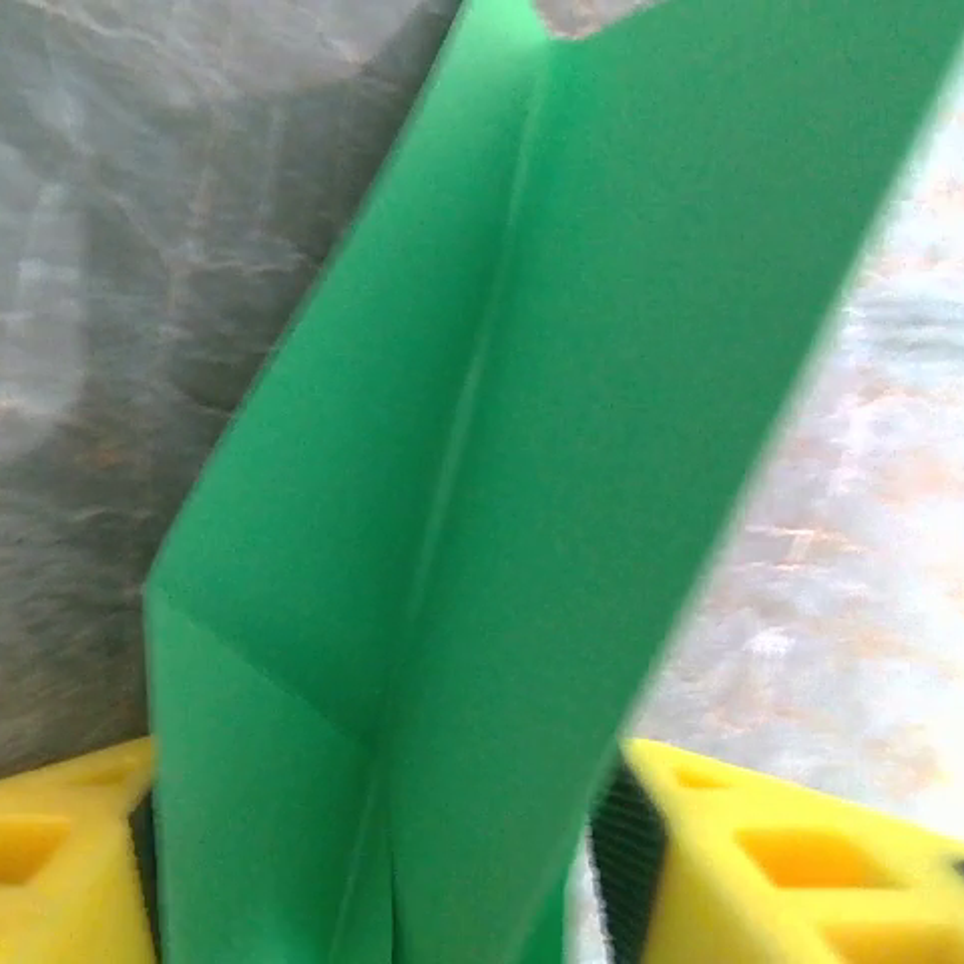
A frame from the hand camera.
To face the green paper at pixel (438, 547) head-on, the arm should shift in its camera frame up.
